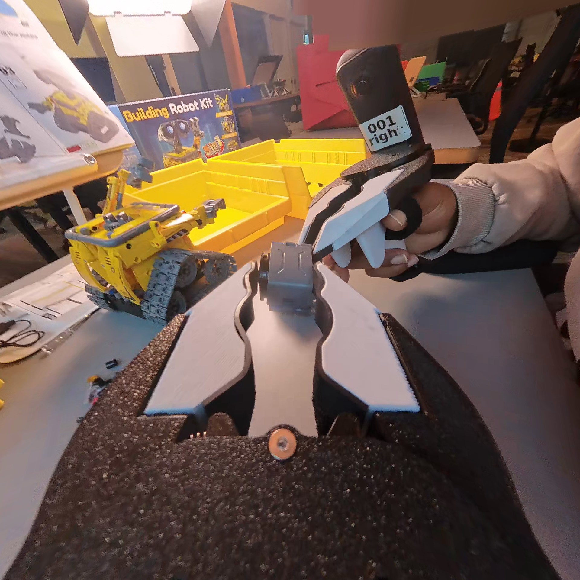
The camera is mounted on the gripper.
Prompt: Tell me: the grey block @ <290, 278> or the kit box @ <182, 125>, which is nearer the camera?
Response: The grey block

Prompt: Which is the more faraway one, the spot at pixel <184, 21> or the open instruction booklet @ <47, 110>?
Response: The spot at pixel <184, 21>

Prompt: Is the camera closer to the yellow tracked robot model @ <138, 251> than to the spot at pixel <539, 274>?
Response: Yes

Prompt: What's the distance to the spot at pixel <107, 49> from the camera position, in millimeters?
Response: 510 millimeters

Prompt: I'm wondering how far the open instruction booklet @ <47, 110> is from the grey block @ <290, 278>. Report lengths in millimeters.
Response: 410 millimeters

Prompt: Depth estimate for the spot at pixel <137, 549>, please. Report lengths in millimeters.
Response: 39 millimeters

